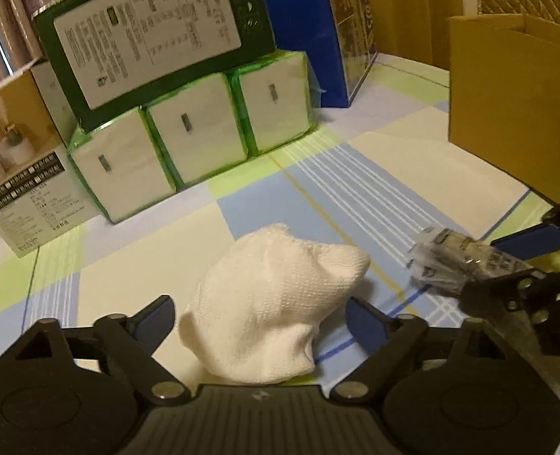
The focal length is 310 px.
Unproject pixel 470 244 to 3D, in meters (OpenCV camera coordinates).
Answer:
(0.110, 0.010, 0.158)

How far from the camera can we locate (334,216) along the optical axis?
0.237 m

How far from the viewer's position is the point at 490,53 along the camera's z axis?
0.590ft

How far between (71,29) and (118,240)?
0.645 feet

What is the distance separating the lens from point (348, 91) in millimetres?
359

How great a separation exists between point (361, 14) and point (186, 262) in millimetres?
443

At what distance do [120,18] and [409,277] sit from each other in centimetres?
29.2

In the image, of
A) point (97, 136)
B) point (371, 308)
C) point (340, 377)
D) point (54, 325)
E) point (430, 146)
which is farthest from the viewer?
point (430, 146)

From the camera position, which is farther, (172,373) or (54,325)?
(172,373)

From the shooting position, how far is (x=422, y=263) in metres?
0.172

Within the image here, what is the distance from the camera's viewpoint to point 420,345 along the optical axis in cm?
8.4

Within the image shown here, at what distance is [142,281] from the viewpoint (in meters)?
0.224

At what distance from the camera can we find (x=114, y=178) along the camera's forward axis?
0.260 metres

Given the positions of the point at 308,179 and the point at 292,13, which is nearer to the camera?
the point at 308,179

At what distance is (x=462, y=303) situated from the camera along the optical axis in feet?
0.508

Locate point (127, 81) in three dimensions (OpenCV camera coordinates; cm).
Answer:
(-12.9, -12.6, 22.5)

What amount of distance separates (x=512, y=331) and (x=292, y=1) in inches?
14.49
